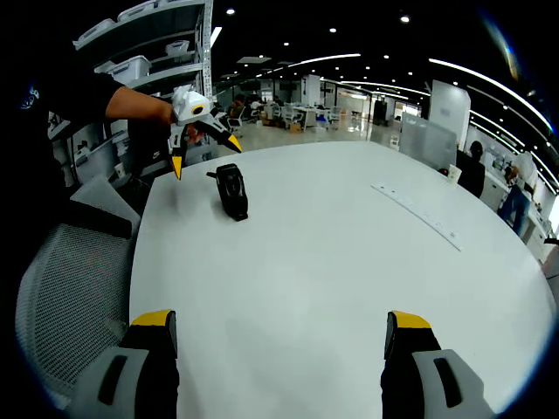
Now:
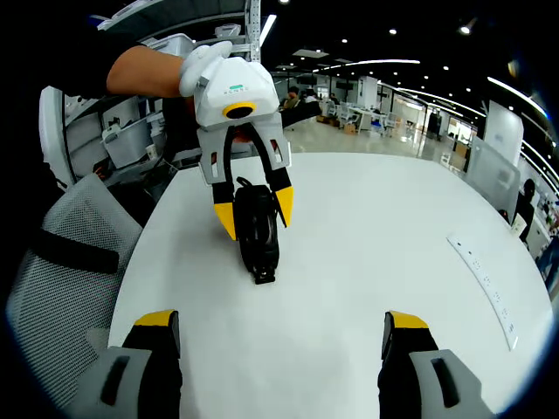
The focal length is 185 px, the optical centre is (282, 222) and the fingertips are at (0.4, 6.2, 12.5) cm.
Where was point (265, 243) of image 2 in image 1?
[238, 195]
